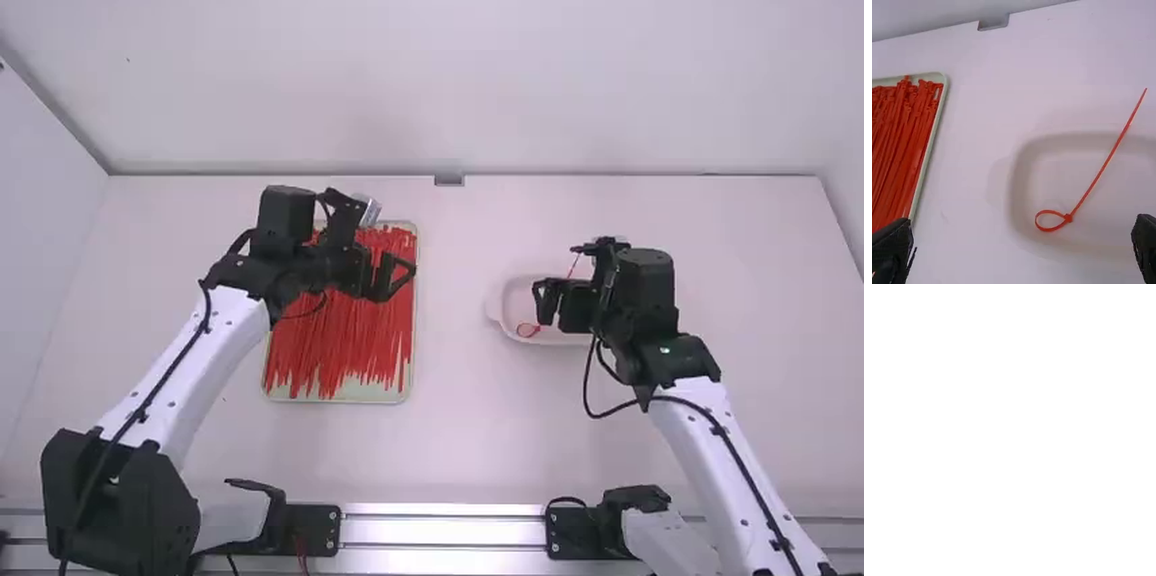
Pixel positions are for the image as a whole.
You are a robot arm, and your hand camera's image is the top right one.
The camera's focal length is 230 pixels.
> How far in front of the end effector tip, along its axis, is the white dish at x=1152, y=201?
132 millimetres
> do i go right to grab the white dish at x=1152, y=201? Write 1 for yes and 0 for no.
1
